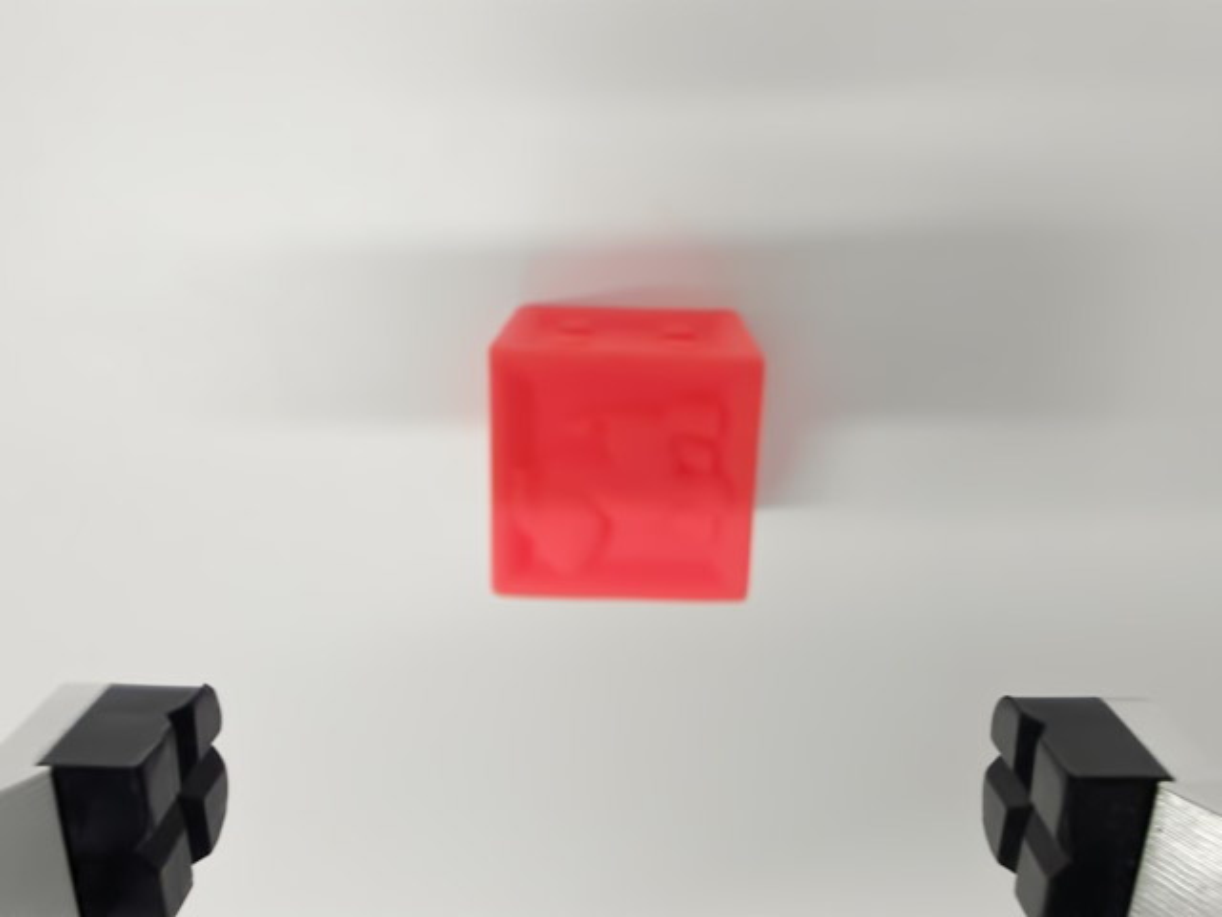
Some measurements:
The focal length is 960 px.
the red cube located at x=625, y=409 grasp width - 5.2 centimetres
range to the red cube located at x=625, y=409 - 19.1 centimetres
